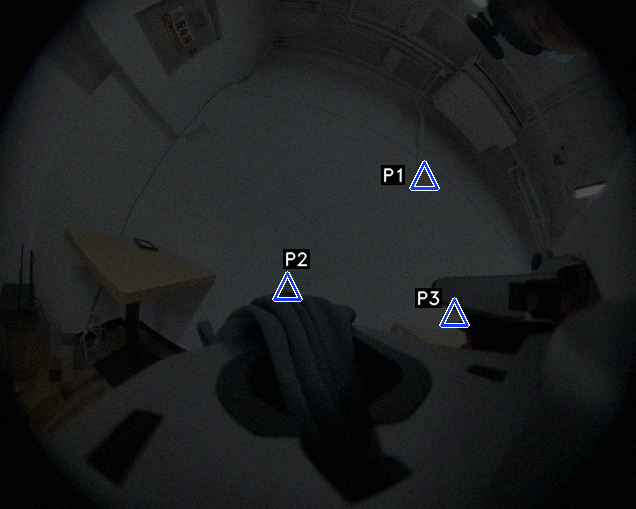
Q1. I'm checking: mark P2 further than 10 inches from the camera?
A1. yes

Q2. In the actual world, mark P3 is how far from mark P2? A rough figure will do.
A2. 56 inches

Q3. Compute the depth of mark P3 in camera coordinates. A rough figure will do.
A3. 39 inches

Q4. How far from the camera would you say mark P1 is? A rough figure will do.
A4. 38 inches

